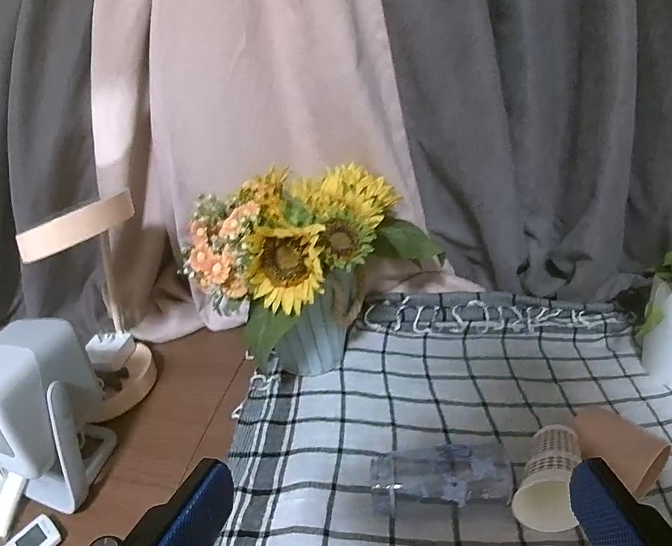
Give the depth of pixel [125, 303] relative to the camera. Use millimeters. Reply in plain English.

I'd say 690 mm.

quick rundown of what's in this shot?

A vase of sunflowers and orange flowers stands by a checked cloth with cups lying on it, next to a lamp and a light grey device on a wooden surface, with grey and pink curtains behind.

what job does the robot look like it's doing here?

Probably picking up or sorting cups

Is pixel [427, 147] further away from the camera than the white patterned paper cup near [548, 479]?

Yes

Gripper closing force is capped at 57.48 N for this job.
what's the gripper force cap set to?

The closing force cap is 57.48 N.

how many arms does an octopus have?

Eight

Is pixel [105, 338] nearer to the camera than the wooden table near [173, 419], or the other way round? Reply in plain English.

Closer: the wooden table near [173, 419]

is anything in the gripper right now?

Nothing visibly held

